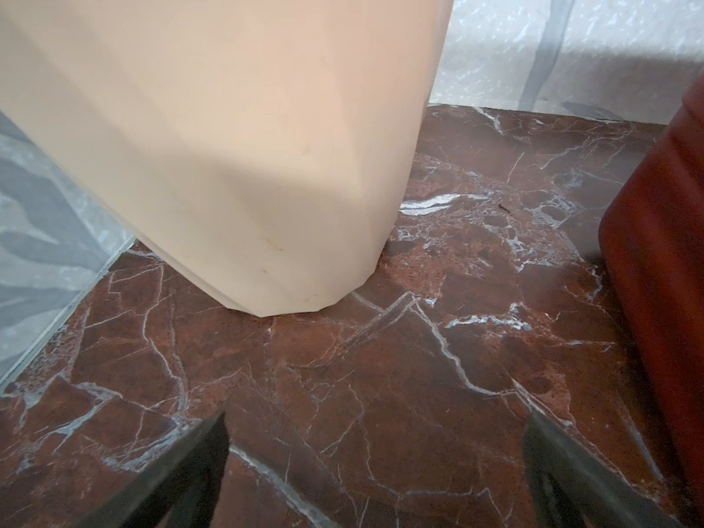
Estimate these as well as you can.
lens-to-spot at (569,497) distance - 2.8 inches
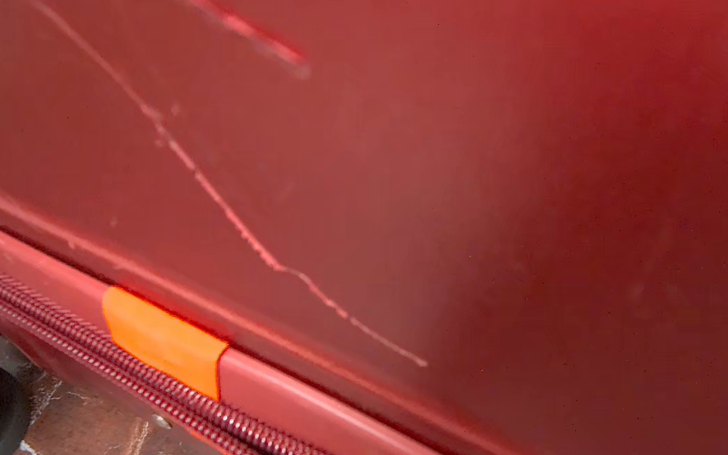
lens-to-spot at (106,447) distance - 8.3 inches
